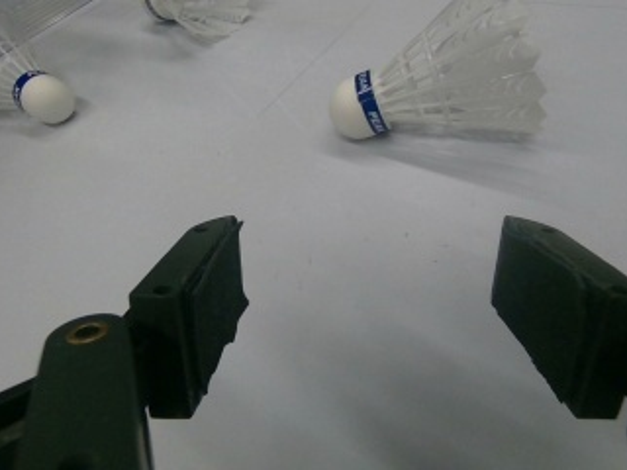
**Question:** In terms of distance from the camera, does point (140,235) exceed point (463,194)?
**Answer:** yes

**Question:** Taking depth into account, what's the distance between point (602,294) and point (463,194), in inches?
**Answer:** about 3.8 inches

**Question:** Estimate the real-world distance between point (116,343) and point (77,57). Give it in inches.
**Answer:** about 12.2 inches

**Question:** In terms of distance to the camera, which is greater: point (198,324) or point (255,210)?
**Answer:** point (255,210)

